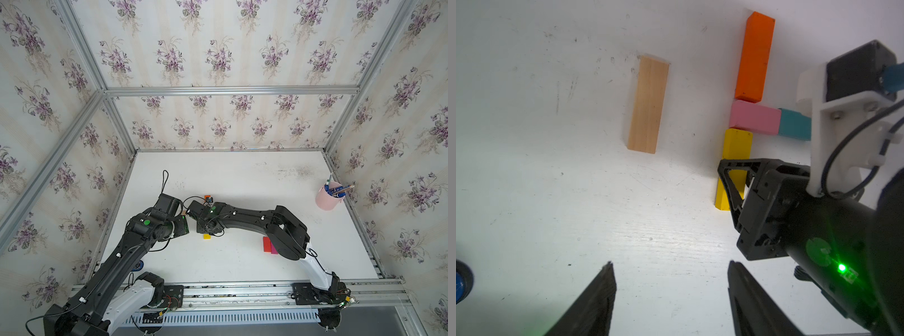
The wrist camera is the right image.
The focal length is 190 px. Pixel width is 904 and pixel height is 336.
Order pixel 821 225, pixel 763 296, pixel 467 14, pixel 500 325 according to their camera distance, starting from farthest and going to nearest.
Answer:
pixel 500 325
pixel 467 14
pixel 821 225
pixel 763 296

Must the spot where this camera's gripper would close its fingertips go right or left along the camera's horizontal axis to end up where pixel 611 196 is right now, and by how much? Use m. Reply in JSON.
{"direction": "left", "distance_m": 0.072}

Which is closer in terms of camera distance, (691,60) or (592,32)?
(592,32)

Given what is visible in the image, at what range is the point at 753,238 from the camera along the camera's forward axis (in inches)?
5.15

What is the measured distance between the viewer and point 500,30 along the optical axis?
16.2 cm

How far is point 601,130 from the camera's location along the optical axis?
0.627ft

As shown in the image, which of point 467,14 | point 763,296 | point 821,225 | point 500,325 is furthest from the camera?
point 500,325

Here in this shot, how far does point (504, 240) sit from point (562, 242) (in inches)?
2.01

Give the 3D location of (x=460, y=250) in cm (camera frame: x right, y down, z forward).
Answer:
(-20.7, 7.2, 17.2)

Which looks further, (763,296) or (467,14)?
(467,14)

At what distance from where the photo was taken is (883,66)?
107 millimetres

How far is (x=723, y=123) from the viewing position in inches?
8.81

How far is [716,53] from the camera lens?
0.21 metres

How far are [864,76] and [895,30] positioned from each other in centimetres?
29.9

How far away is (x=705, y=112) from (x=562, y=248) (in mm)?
207

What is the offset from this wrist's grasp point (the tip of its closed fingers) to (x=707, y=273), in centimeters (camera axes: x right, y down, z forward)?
(3.5, 7.6, 14.3)

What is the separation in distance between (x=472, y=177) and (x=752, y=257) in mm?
251

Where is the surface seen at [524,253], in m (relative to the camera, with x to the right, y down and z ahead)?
(-0.155, 0.080, 0.186)

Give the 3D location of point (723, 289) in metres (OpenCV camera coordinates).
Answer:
(0.055, 0.147, 0.247)

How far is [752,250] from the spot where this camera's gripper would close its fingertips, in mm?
64

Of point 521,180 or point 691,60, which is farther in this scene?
point 691,60

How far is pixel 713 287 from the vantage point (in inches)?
9.59

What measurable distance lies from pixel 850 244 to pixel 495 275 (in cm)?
28.9

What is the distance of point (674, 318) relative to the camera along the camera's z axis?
0.770ft

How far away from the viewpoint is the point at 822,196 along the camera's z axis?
12.2cm

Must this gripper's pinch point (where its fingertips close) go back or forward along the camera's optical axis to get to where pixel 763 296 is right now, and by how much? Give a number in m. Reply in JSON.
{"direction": "back", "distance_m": 0.024}

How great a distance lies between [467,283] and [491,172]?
99 mm
